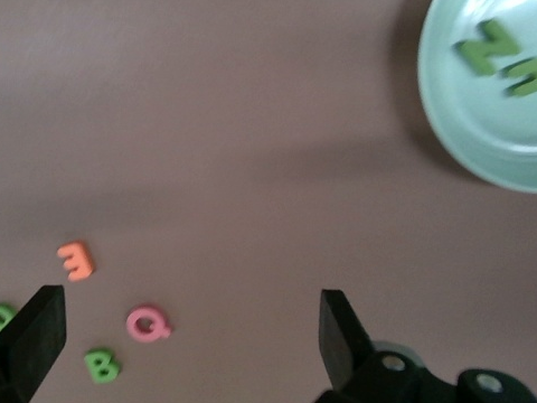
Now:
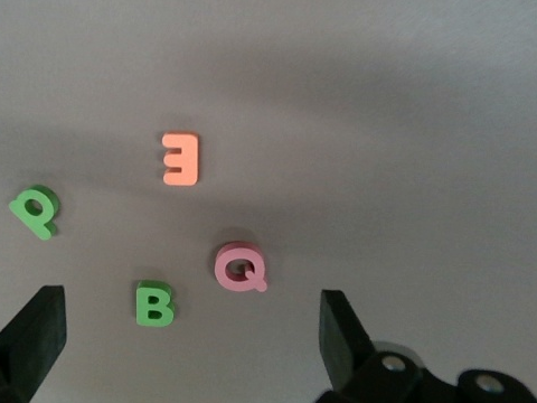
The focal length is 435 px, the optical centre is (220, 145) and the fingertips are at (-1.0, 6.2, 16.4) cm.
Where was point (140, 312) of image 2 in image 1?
[92, 374]
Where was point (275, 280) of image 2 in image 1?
[176, 326]
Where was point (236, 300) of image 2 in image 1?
[151, 348]
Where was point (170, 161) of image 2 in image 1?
[68, 264]
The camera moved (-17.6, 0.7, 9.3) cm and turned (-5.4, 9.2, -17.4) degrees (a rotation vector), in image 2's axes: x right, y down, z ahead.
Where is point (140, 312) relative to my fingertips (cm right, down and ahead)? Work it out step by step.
In image 1: (92, 374)
Lens distortion: small
With the camera's turn undone = (92, 374) rotated by (5.4, -9.2, 17.4) degrees = (-41, 279)
Parallax in x = -41 - 140 = -181 px
Pixels from centre = -41 - 220 = -261 px
Depth = (focal length · move right - pixels from centre · move ahead) / parallax = (435 · (-17.6) - (-261) · 9.3) / (-181) = (-7656 - (-2427.3)) / (-181) = -5228.7 / (-181) = 28.9 cm
Right of the camera = (x - centre x) · depth / focal length = (140 - 220) · 28.9 / 435 = -5.3 cm
Down from the camera = (y - centre y) · depth / focal length = (312 - 145) · 28.9 / 435 = 11.1 cm
Offset = (right, down, depth) - fingertips = (-5.3, 11.1, 28.9) - (-1.0, 6.2, 16.4) = (-4.3, 4.9, 12.5) cm
Is that point where the fingertips would close? no
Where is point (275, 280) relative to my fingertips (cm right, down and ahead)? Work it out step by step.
In image 1: (176, 326)
Lens distortion: small
With the camera's turn undone = (176, 326) rotated by (5.4, -9.2, 17.4) degrees = (60, 254)
Parallax in x = 60 - 275 = -215 px
Pixels from centre = 60 - 220 = -160 px
Depth = (focal length · move right - pixels from centre · move ahead) / parallax = (435 · (-17.6) - (-160) · 9.3) / (-215) = (-7656 - (-1488)) / (-215) = -6168 / (-215) = 28.7 cm
Right of the camera = (x - centre x) · depth / focal length = (275 - 220) · 28.7 / 435 = 3.6 cm
Down from the camera = (y - centre y) · depth / focal length = (280 - 145) · 28.7 / 435 = 8.9 cm
Offset = (right, down, depth) - fingertips = (3.6, 8.9, 28.7) - (-1.0, 6.2, 16.4) = (4.6, 2.7, 12.3) cm
Is that point where the fingertips would close? no
